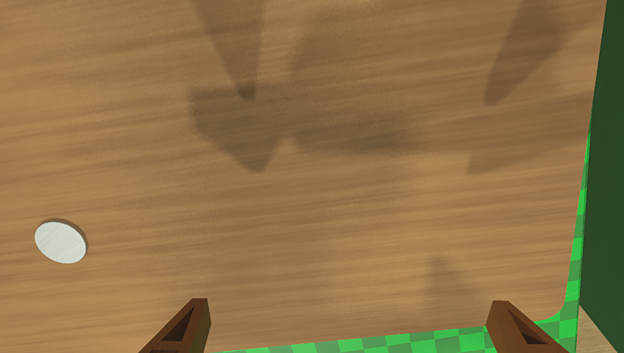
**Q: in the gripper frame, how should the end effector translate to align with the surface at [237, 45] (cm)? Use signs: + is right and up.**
-3.8, 6.2

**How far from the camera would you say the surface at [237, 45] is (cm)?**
14.5

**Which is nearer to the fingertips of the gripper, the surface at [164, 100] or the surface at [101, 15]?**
surface at [164, 100]

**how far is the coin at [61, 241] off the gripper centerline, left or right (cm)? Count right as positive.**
-12.5

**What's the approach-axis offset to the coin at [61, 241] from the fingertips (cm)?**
6.1

